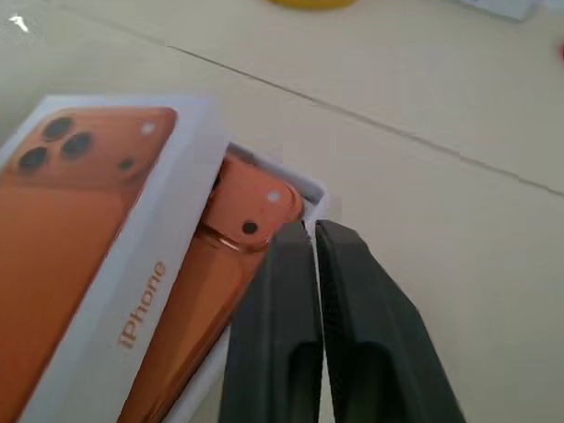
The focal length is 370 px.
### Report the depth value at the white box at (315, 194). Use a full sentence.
The z-distance from the camera to the white box at (315, 194) is 19 cm.

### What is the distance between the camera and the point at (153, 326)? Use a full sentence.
The depth of the point at (153, 326) is 12 cm.

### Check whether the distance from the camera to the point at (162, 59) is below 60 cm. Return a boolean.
True

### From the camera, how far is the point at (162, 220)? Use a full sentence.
From the viewpoint of this photo, the point at (162, 220) is 13 cm away.

